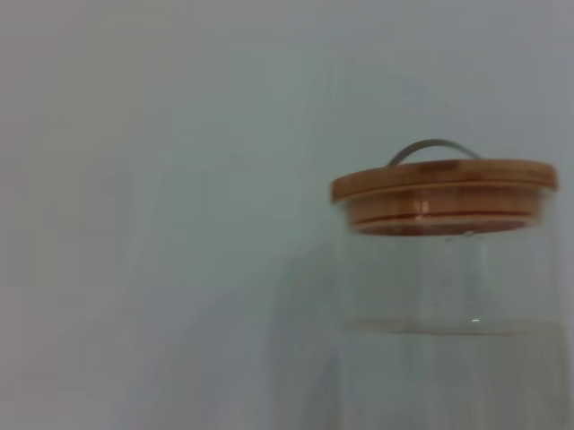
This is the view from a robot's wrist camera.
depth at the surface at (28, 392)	46.2 cm.
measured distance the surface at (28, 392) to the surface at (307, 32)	39.3 cm.
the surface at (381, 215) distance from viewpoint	33.9 cm.
